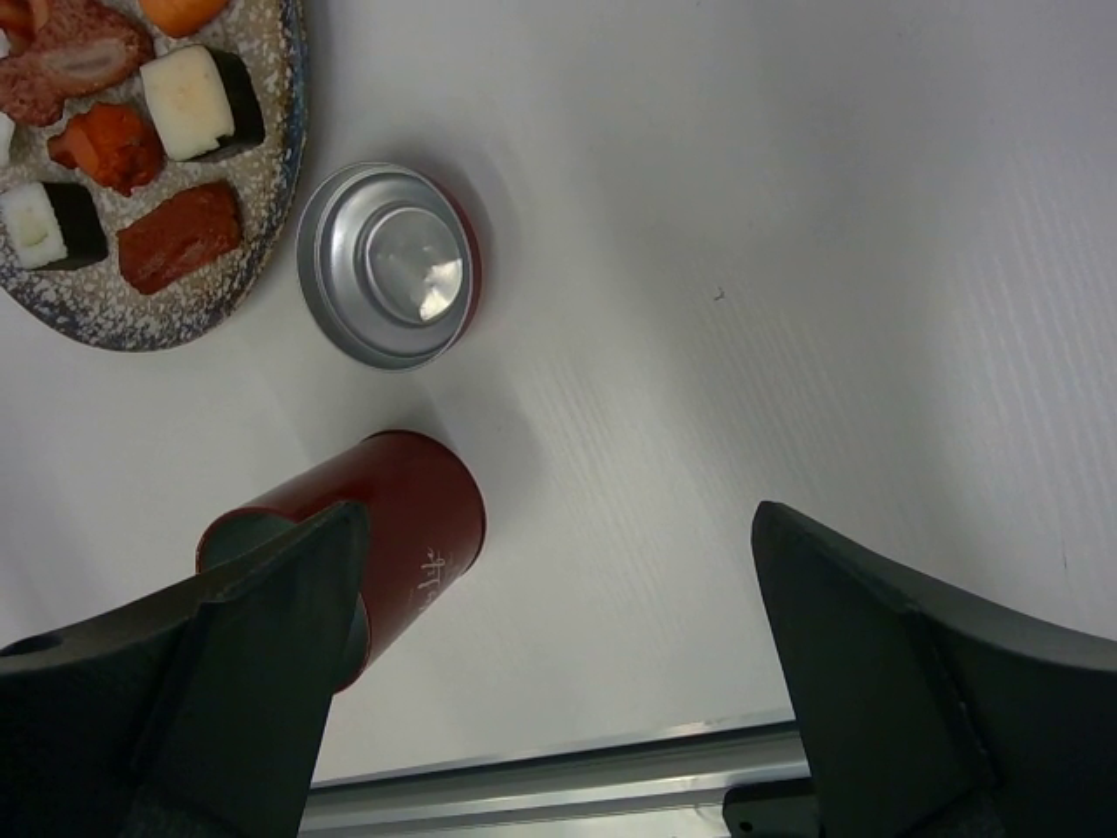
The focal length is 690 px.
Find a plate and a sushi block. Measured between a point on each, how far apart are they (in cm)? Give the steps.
Plate: pixel (91, 306), depth ≈ 37.4 cm
Sushi block: pixel (199, 95), depth ≈ 29.1 cm
Difference across the image ≈ 12.9 cm
Depth difference = 37.4 − 29.1 = 8.3 cm
Total distance = √(difference across the image² + depth difference²) = √(12.9² + 8.3²) = 15.3 cm
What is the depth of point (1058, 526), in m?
0.254
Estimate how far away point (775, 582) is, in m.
0.133
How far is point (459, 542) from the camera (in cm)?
32.0
